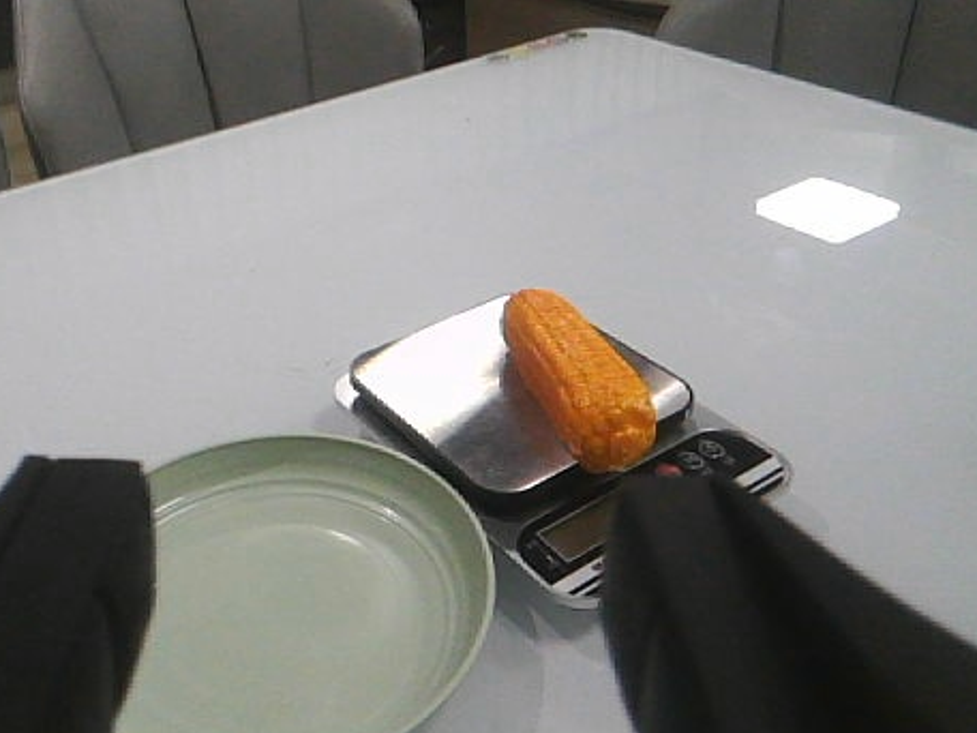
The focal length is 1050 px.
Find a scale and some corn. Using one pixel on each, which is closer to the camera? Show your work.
Scale: at (438, 393), depth ≈ 53.6 cm
Corn: at (590, 393), depth ≈ 47.0 cm
Compare the depths: 47.0 < 53.6
Closer to the camera: corn
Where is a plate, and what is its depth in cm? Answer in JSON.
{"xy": [324, 571], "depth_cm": 47.6}
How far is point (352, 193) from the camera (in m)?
0.84
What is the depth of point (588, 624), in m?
0.45
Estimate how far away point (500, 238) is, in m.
0.76
